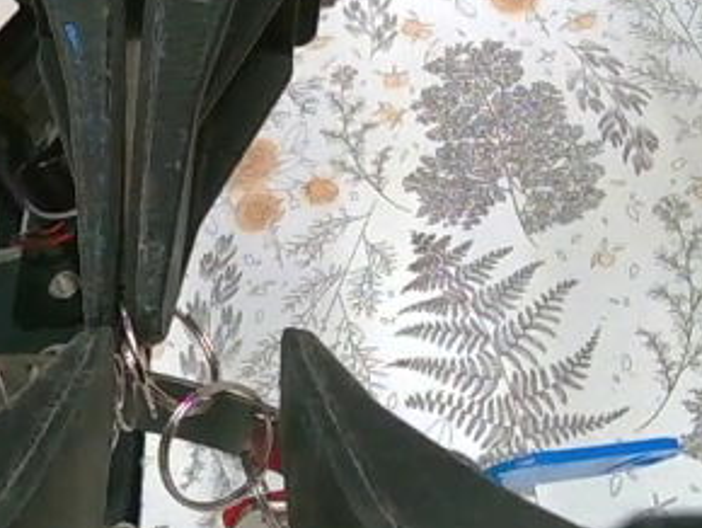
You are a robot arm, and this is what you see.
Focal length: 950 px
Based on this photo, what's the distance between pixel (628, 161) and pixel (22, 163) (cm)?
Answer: I'd say 33.0cm.
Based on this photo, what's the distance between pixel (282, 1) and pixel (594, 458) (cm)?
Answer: I'd say 32.0cm.
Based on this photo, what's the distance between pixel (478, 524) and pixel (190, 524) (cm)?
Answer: I'd say 40.3cm.
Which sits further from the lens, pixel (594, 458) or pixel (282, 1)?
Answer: It's pixel (594, 458).
